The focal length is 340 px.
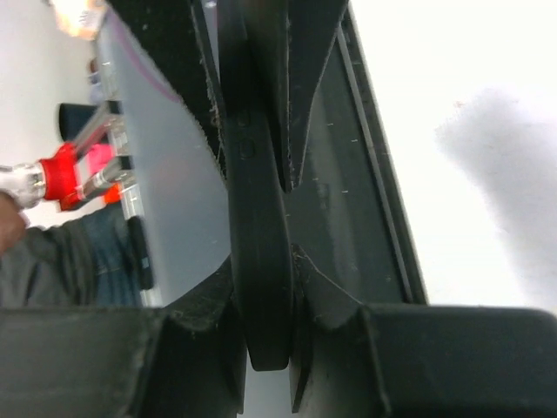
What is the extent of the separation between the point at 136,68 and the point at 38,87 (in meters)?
1.831

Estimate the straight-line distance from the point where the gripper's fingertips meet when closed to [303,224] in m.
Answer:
0.257

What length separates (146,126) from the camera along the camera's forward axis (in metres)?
0.645

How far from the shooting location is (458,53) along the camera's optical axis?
274mm

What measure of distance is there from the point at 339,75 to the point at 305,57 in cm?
29.0

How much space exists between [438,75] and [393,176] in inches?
3.68

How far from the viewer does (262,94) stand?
0.095 meters

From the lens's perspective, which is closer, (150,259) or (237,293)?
(237,293)

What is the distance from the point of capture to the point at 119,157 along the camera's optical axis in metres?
0.691

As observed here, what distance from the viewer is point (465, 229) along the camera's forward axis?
0.284 m

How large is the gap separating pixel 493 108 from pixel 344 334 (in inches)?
11.27

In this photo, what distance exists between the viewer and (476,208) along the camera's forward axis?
27.6 cm

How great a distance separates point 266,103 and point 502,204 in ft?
0.809

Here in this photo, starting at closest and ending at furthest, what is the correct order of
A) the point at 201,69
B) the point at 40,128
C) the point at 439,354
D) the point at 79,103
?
1. the point at 439,354
2. the point at 201,69
3. the point at 40,128
4. the point at 79,103

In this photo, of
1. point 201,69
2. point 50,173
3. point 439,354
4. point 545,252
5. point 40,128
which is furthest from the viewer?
point 40,128

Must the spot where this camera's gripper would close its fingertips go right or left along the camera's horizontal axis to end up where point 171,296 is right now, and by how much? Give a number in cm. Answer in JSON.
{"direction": "left", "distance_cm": 19.8}

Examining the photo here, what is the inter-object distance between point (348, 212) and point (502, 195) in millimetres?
140

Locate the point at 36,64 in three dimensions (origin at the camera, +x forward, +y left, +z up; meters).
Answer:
(2.024, 1.438, 0.854)

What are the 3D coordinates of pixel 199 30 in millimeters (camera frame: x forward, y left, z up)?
(72, 16, 38)

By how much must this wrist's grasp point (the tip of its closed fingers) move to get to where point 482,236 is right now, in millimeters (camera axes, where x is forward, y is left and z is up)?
(126, -170, -4)

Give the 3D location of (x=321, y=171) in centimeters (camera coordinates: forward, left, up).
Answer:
(37.8, -4.9, 3.9)

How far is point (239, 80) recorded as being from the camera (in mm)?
94

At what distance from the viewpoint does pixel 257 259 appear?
78 mm

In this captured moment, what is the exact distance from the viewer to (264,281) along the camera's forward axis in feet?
0.257

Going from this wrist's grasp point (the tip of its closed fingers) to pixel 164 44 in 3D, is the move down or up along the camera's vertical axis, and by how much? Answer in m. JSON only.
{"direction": "up", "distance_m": 0.054}

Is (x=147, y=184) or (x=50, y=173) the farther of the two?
(x=50, y=173)

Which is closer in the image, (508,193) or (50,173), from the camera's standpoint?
(508,193)
